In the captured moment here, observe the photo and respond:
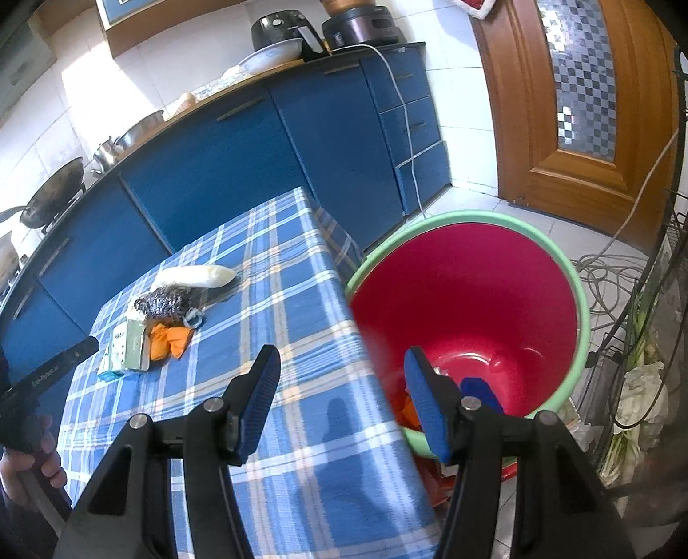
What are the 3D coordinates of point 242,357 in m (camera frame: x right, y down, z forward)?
(-0.087, 0.066, 0.214)

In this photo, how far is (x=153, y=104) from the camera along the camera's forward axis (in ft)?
2.446

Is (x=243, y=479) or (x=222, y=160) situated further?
(x=222, y=160)

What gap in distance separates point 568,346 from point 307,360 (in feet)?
0.721

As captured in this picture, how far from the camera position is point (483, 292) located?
1.050 feet

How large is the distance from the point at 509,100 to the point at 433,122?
1.363 feet

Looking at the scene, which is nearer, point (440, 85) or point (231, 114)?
point (231, 114)

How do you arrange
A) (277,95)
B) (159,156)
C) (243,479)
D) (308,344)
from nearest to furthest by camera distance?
(243,479) < (308,344) < (159,156) < (277,95)

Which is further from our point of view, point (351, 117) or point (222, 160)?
point (351, 117)

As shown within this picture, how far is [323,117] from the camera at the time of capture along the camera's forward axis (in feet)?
2.499

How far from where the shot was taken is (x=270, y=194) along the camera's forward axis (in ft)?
2.516

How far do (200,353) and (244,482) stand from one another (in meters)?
0.142

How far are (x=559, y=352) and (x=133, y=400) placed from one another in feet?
1.483

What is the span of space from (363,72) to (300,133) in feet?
1.172

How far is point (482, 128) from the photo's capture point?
0.968 metres

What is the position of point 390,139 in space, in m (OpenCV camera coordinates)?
(0.183, -0.553, 0.969)

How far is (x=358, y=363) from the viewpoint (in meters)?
0.176

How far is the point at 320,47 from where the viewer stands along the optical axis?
2.321ft

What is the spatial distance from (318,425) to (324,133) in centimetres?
85.4

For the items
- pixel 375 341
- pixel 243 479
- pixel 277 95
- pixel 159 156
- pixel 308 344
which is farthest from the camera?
pixel 277 95

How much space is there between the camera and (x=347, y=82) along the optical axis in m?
0.753

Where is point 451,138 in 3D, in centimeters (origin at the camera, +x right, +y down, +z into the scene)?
(52.1, -68.6, 112.7)

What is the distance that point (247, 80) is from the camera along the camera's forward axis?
1.845ft
